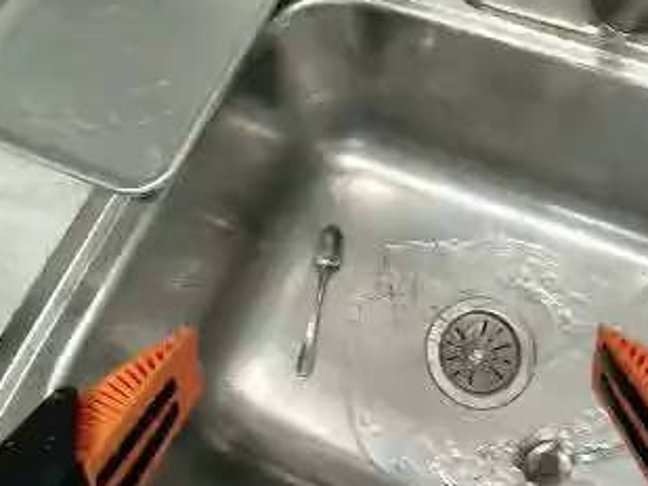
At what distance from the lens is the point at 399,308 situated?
536 millimetres

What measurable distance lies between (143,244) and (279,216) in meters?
0.180

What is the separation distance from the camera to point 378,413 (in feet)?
1.688

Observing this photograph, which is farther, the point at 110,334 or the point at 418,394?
the point at 418,394

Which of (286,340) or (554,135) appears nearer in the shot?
(554,135)

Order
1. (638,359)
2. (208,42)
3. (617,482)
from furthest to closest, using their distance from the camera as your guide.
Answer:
(617,482) → (208,42) → (638,359)

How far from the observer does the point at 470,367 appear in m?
0.512

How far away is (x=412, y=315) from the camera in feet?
1.749

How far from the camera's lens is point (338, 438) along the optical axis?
51.3cm

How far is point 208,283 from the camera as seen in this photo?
44.5 centimetres

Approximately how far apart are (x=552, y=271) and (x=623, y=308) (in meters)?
0.081

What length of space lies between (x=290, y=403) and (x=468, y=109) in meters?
0.342

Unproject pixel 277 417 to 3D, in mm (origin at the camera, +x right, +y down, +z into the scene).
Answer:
(-44, 178, 525)

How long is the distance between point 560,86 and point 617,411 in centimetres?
30.4

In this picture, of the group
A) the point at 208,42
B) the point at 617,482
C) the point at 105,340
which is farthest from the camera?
the point at 617,482

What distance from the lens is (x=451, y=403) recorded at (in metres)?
0.506

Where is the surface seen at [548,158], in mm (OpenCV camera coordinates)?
(215, -81, 455)

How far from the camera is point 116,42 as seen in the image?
0.412 metres

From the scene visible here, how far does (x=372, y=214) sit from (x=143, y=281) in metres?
0.261

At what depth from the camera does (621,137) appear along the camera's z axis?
1.282 feet

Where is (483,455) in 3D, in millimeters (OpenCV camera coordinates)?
(158, 212, 485)

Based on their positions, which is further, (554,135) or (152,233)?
(554,135)

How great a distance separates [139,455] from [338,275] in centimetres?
40.6
